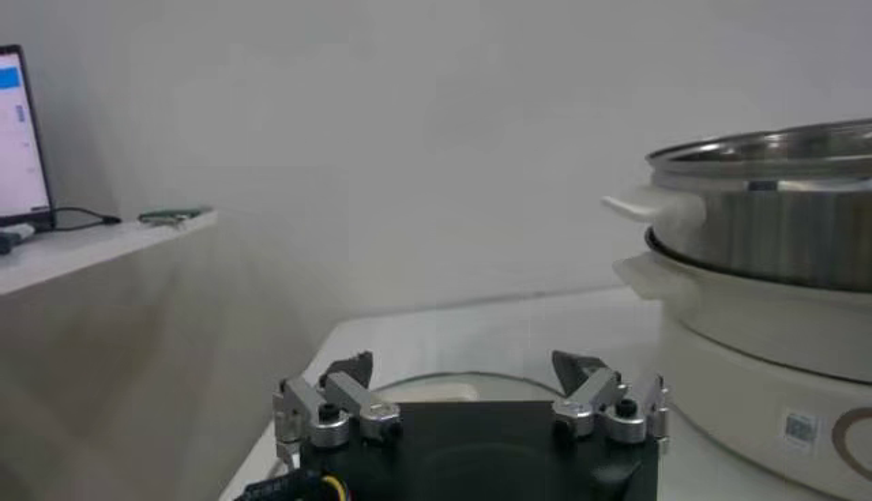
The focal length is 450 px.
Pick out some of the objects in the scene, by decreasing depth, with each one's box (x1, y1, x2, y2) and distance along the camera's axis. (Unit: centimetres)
- laptop: [0, 45, 54, 231], 62.6 cm
- white shelf: [0, 212, 217, 295], 39.2 cm
- white electric steamer pot: [604, 121, 872, 501], 27.0 cm

